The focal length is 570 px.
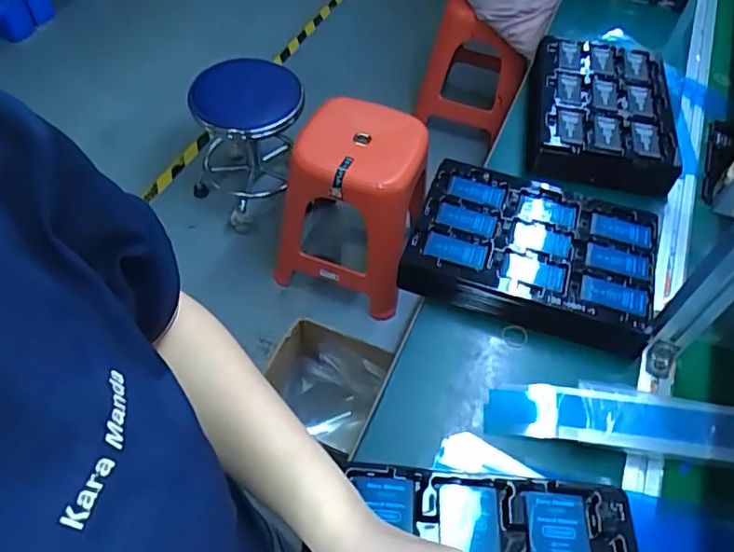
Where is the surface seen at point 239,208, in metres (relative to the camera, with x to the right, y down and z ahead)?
(-0.380, -0.202, 1.701)

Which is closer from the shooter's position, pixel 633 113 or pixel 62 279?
pixel 62 279

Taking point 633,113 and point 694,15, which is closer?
point 633,113

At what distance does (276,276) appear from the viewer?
1.633 m

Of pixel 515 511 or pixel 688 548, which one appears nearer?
pixel 515 511

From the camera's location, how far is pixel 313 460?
37.2cm

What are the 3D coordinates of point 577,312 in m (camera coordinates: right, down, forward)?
(0.271, 0.047, 0.734)

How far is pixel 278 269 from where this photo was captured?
63.84 inches

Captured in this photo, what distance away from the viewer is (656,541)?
0.612 meters

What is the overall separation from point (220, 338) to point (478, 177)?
580 mm

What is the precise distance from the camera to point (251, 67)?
1.671 m

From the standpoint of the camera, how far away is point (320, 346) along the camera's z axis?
122.3 centimetres

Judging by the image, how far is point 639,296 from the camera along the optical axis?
0.746m

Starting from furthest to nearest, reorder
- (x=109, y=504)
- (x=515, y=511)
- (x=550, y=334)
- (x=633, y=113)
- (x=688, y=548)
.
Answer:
(x=633, y=113), (x=550, y=334), (x=688, y=548), (x=515, y=511), (x=109, y=504)

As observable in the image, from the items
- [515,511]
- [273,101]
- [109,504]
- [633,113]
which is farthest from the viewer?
[273,101]

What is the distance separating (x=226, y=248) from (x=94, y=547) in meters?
1.543

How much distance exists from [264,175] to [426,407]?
1255mm

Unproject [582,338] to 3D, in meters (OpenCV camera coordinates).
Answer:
(0.285, 0.082, 0.751)

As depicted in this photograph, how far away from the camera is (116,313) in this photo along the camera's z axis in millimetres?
279

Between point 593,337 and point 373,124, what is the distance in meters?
0.834

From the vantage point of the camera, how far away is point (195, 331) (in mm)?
411

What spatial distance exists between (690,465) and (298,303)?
1138mm
